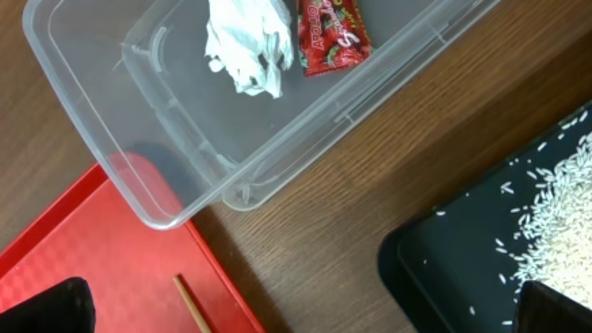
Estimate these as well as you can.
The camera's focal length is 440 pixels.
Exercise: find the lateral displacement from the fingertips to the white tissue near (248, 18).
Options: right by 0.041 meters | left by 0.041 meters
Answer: left by 0.041 meters
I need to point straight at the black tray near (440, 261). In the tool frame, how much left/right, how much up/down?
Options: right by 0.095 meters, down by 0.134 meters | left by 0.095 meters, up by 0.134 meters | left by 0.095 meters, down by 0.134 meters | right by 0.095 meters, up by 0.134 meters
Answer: right by 0.095 meters, down by 0.134 meters
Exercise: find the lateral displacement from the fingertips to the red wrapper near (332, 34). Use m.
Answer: Right by 0.019 meters
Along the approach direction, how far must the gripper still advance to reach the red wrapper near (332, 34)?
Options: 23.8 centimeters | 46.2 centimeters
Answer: 23.8 centimeters
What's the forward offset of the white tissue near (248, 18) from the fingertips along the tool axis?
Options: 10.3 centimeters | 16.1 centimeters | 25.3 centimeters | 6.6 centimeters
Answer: 25.3 centimeters
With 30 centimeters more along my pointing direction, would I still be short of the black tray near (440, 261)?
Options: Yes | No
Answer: No
